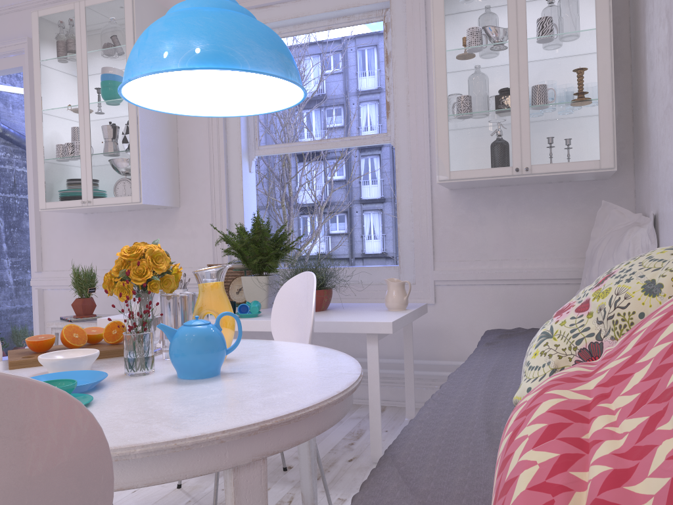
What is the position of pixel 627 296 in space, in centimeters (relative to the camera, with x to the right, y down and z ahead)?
(59, 9, 117)

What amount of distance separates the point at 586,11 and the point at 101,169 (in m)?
2.85

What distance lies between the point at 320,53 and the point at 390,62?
47 cm

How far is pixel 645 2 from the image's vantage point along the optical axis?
2513 mm

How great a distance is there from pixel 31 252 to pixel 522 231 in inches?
140

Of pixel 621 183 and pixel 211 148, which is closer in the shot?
pixel 621 183

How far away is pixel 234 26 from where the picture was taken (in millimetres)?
1594

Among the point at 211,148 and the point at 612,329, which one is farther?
the point at 211,148

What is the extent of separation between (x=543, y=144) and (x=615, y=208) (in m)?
0.48

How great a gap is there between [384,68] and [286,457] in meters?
2.32

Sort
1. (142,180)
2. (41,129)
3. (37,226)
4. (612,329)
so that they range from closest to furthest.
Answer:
(612,329) < (142,180) < (41,129) < (37,226)

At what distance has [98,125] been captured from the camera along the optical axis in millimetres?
3640

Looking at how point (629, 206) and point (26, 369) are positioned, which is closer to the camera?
point (26, 369)

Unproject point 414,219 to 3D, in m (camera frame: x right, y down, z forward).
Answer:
(0.45, -0.19, 3.37)

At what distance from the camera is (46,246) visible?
432 cm

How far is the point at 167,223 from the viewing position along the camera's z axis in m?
3.95

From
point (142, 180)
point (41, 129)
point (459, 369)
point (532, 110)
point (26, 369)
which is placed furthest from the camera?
point (41, 129)

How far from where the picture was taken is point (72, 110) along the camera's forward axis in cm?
371

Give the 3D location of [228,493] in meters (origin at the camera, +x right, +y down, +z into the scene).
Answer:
(-0.19, 0.43, 1.05)

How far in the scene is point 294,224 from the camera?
7.28 meters

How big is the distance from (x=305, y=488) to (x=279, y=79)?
1.33 meters

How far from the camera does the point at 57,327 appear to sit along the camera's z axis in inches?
140

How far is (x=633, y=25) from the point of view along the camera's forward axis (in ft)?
9.43
